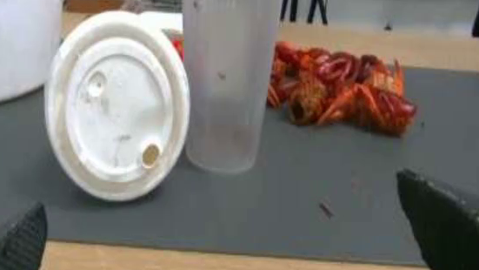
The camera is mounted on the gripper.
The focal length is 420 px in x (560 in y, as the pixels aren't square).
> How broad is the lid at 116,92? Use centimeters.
I'd put it at 8.8 cm.
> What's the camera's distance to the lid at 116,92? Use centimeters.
The camera is 26.0 cm from the lid at 116,92.
